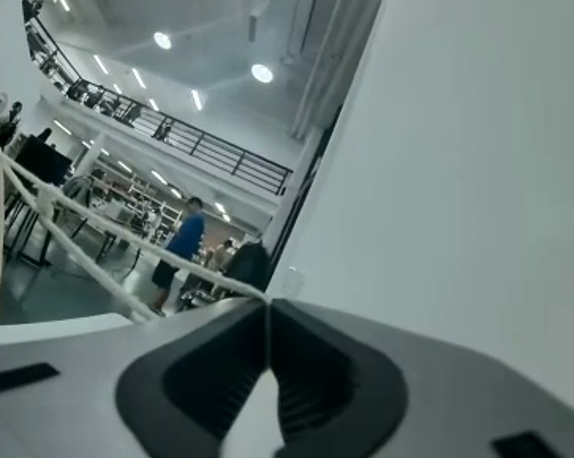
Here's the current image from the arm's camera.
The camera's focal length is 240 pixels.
Operator: Range to the point at column 298, row 128?
Robot: Approximately 21.8 feet
Operator: For this image, determine the depth of the point at column 348, row 122.
Robot: Approximately 3.8 feet
Operator: Which lies at a shorter distance from the camera: the point at column 64, row 278 or the point at column 234, row 193?
Robot: The point at column 64, row 278
Operator: Is the point at column 348, row 41 farther from the camera than the point at column 196, row 150?
Robot: No
Operator: Camera distance of the point at column 324, row 46?
Robot: Approximately 11.8 feet
Operator: Calculate the distance from the point at column 64, row 278 to the point at column 324, row 46.
Robot: Approximately 18.2 feet
Operator: Length of the straight line joining the point at column 196, row 150 and the point at column 298, row 128?
Robot: Approximately 10.4 feet
Operator: Give an estimate of the distance between the point at column 348, row 41 and the point at column 234, row 193.
Robot: Approximately 15.0 feet
